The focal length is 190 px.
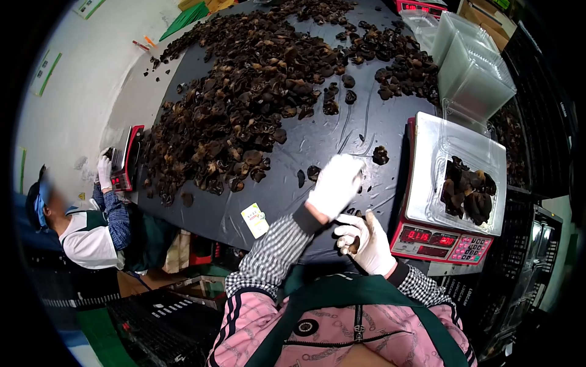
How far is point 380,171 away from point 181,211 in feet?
2.028

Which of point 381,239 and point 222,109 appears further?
point 222,109

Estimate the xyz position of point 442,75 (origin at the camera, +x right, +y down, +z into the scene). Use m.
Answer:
(0.384, -0.278, 0.327)

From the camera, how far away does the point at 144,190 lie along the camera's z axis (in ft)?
1.990

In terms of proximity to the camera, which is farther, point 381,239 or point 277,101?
point 277,101

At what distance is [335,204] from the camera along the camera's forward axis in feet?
1.069

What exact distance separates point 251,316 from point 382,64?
703 millimetres

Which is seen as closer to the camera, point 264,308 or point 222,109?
point 264,308

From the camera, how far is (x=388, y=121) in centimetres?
43.5

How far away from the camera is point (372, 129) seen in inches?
17.41

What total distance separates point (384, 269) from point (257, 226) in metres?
0.321

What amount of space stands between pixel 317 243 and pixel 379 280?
0.186 meters

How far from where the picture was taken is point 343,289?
26.3 centimetres

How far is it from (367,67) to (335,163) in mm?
363

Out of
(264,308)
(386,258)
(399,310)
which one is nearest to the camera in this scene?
(399,310)

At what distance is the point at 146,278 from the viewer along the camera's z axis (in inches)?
37.60

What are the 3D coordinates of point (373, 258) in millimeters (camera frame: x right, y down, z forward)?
(144, 150, 319)

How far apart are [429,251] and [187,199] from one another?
68.7 centimetres

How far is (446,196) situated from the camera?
0.270 meters

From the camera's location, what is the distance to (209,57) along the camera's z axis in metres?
0.633

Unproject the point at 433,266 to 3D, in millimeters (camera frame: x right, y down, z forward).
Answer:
(343, 220, 350)

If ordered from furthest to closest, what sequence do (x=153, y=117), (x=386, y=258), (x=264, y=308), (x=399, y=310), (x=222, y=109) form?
(x=153, y=117)
(x=222, y=109)
(x=386, y=258)
(x=264, y=308)
(x=399, y=310)

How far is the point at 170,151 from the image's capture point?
46.8 centimetres
